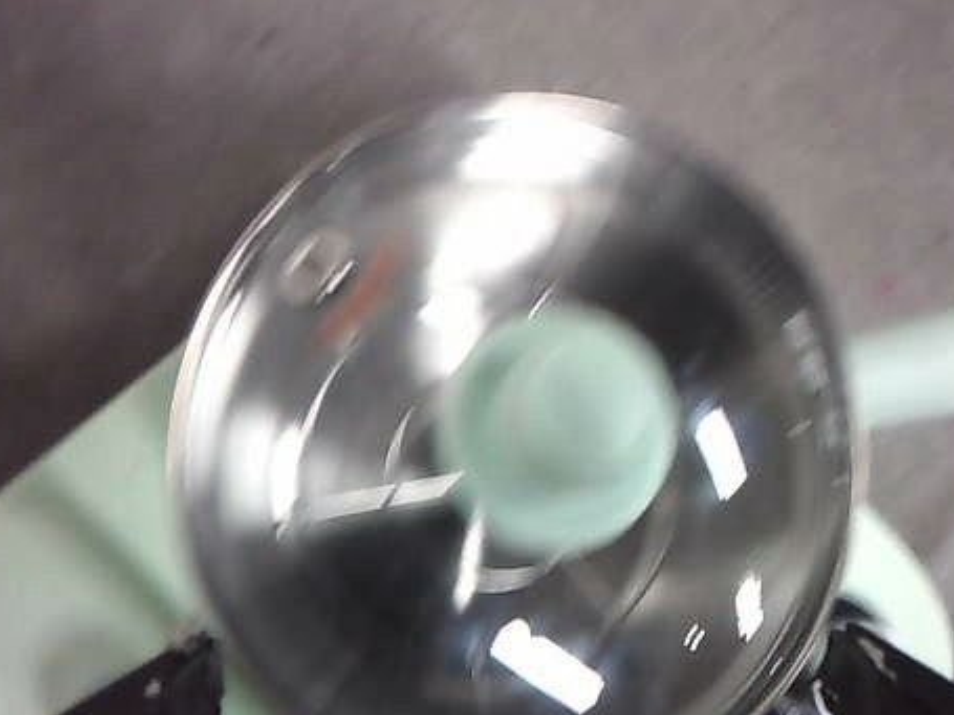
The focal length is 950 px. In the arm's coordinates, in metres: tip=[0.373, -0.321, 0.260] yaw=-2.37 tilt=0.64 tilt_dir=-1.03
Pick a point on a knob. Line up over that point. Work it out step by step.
Knob: at (558, 432)
Going straight down, the gripper lands at: (460, 672)
Gap right in the picture ≈ 0.011 m
Gap up in the picture ≈ 0.042 m
Picture right, in the arm's axes = (cos(yaw), sin(yaw)) = (cos(-2.37), sin(-2.37)) = (-0.717, -0.697)
Picture up, in the arm's axes = (-sin(yaw), cos(yaw)) = (0.697, -0.717)
Move = gap right × picture right + gap up × picture up = 0.011 × (-0.717, -0.697) + 0.042 × (0.697, -0.717) = (0.021, -0.038) m
Target = tip + move = (0.373, -0.321) + (0.021, -0.038) = (0.394, -0.359) m
Length of the move = √(0.021² + (-0.038)²) = 0.043 m
Lined up before the move (within 0.02 m)? 0.043 ≥ 0.02, so no
